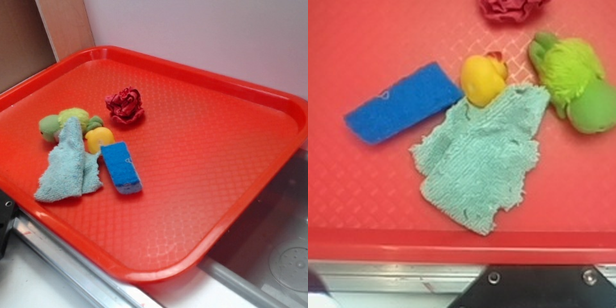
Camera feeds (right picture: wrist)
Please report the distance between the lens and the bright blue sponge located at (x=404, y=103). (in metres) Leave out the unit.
0.270

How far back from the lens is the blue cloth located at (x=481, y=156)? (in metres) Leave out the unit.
0.258

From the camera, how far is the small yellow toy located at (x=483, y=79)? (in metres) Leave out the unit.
0.258

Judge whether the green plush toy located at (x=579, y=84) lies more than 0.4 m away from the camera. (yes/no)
No.

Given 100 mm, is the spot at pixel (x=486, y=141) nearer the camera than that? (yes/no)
No.

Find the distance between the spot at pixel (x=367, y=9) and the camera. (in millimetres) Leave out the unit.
296

